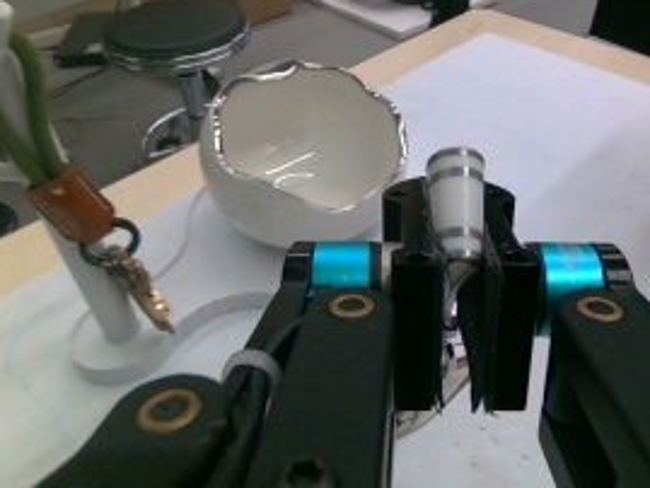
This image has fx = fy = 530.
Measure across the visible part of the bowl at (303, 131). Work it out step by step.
Real size ≈ 13.1 cm
Edges: (201, 162), (405, 140)
Size in pixels = sqrt((405 - 201)^2 + (162 - 140)^2) = 205 px
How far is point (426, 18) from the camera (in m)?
2.308
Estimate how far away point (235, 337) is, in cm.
32.2
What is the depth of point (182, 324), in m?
0.315
